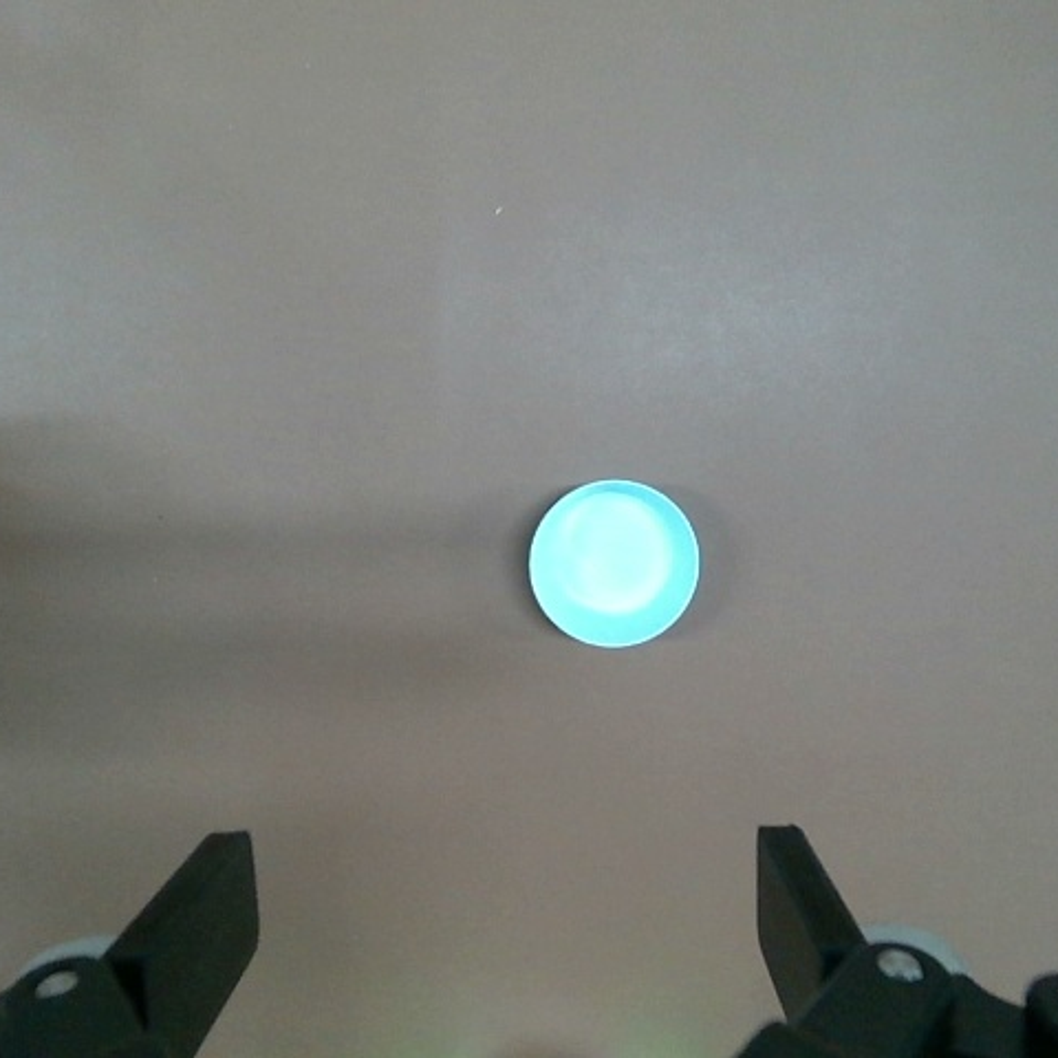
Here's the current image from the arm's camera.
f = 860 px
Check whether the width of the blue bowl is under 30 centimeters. yep
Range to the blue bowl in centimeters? 63.0 centimeters
